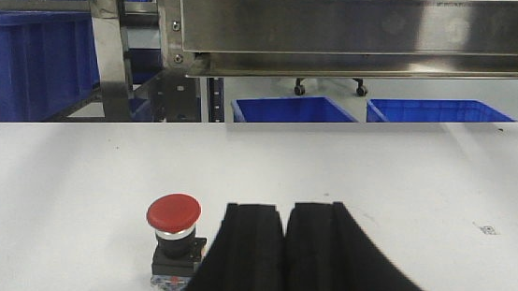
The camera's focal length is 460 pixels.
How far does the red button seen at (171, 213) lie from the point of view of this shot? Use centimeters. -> 33.6 cm
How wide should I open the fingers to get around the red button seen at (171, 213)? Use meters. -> 0.038 m
